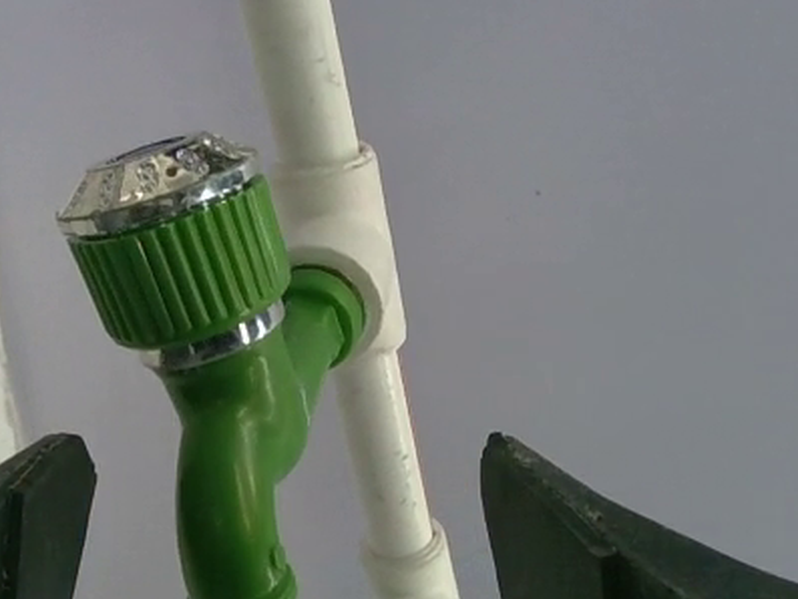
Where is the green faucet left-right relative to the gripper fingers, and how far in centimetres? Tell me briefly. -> Something like 1.7 centimeters left.
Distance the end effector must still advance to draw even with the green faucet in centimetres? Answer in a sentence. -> I'd say 1.5 centimeters.
